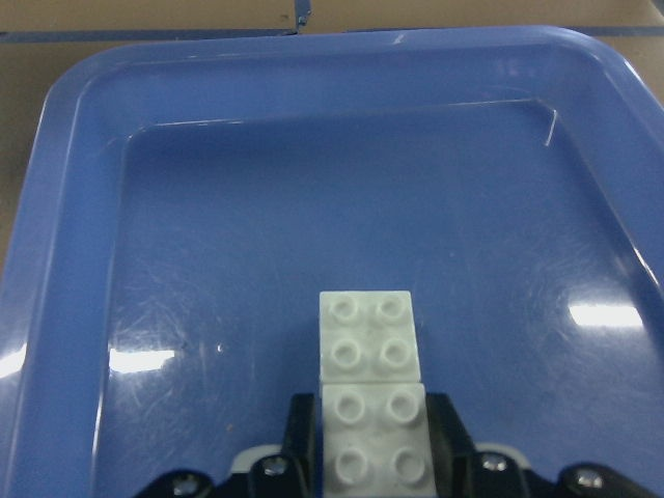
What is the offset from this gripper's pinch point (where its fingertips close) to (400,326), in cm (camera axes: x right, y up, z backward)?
(1.0, 3.3, -0.2)

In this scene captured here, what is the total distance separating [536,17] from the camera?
0.305 metres

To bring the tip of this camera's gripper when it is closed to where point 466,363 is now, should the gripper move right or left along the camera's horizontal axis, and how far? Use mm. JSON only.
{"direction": "right", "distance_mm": 36}

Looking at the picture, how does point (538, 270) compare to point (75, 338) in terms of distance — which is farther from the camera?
point (538, 270)

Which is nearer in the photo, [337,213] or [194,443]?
[194,443]

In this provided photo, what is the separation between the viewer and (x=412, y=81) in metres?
0.240

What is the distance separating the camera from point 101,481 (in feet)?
0.492

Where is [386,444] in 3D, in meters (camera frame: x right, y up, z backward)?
(0.014, -0.058, -0.140)

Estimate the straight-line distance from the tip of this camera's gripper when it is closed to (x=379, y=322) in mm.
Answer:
34

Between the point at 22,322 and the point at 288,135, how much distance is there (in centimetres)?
13.8

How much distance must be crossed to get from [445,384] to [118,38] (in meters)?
0.256

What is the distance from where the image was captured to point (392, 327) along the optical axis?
0.162 meters

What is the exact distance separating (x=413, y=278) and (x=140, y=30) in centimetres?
21.7

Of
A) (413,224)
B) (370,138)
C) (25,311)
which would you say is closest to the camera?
(25,311)

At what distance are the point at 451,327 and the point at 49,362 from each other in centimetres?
13.9

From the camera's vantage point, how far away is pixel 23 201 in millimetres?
173

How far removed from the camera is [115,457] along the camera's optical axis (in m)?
0.154

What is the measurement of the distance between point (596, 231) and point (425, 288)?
0.276ft

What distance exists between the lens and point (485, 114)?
25.0cm

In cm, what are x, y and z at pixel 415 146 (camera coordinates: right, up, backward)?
(3.8, 4.8, -23.5)

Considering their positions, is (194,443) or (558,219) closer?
(194,443)

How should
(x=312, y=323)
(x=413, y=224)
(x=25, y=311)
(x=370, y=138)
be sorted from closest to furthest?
(x=25, y=311)
(x=312, y=323)
(x=413, y=224)
(x=370, y=138)

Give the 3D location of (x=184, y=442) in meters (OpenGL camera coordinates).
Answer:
(-0.051, -0.065, -0.157)

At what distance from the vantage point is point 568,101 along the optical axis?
24.5 centimetres

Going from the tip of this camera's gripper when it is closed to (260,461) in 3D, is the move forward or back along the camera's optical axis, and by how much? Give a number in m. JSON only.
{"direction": "back", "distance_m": 0.046}

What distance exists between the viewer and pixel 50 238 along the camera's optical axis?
0.167m

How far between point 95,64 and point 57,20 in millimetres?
104
